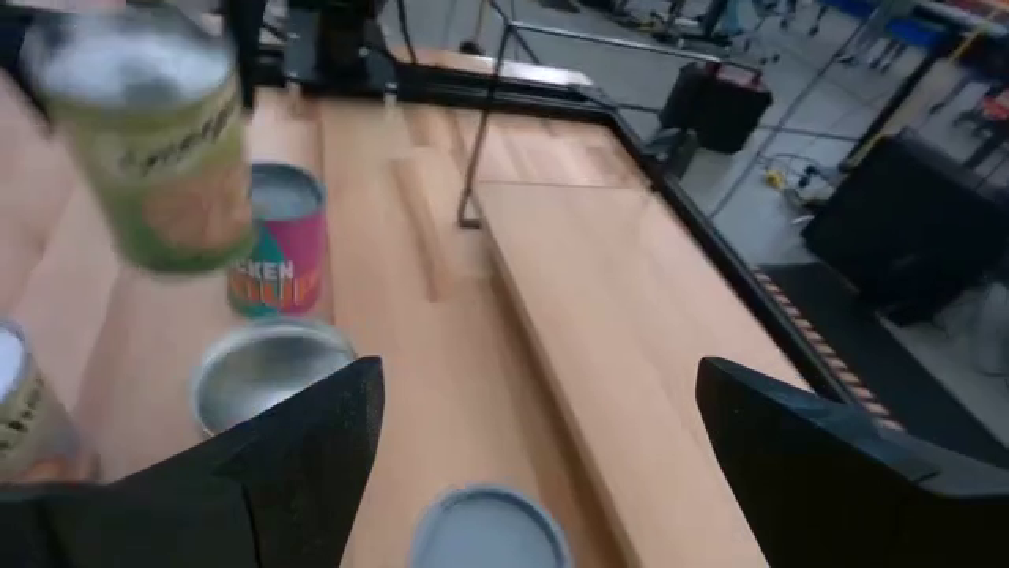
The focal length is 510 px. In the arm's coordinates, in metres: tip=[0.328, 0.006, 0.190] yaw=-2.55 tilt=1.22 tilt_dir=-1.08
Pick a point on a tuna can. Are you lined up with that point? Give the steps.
Tuna can: at (131, 71)
Spot straight below the gripper: below the image
Offset right in the image ~ -0.142 m
Offset up in the image ~ 0.112 m
Image right, in the arm's axes = (cos(yaw), sin(yaw)) = (cos(-2.55), sin(-2.55)) = (-0.830, -0.558)
Image up, in the arm's axes = (-sin(yaw), cos(yaw)) = (0.558, -0.830)
Move = offset right * image right + offset up * image up = -0.142 * (-0.830, -0.558) + 0.112 * (0.558, -0.830) = (0.180, -0.014) m
Target = tip + move = (0.328, 0.006) + (0.180, -0.014) = (0.508, -0.008) m
Distance to move = sqrt(0.180**2 + (-0.014)**2) = 0.181 m
Lined up (within 0.02 m)? 0.181 >= 0.02, so no
